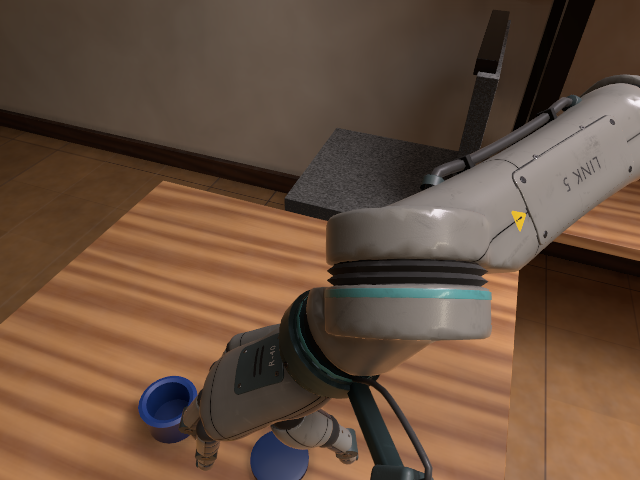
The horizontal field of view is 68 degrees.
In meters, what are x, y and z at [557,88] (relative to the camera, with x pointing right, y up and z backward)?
(0.554, 0.353, -1.103)

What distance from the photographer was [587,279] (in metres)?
1.95

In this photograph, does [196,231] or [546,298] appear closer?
[196,231]

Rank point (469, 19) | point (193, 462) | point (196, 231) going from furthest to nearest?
1. point (469, 19)
2. point (196, 231)
3. point (193, 462)

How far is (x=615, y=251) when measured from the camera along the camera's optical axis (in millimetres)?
1221

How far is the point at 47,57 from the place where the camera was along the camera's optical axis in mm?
2398

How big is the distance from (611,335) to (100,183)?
7.728 feet

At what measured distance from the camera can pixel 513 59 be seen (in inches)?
65.10

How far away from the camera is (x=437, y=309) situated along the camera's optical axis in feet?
0.64

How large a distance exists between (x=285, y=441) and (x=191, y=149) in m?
2.31

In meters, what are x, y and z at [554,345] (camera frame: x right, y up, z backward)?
(0.836, -0.376, -1.686)

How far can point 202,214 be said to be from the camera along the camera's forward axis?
1.01m

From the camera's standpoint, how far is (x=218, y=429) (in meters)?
0.30

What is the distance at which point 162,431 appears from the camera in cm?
61.2

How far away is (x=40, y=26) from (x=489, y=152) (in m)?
2.67

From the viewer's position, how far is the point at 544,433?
1435 mm

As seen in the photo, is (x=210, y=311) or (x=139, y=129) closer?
(x=210, y=311)

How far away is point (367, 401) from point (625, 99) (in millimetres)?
256

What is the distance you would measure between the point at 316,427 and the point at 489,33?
1220 mm

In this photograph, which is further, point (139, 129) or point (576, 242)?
point (139, 129)

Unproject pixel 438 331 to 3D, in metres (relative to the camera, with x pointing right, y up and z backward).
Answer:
(0.048, -0.037, -0.193)

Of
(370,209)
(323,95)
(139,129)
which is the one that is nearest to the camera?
(370,209)

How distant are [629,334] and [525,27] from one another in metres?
1.16
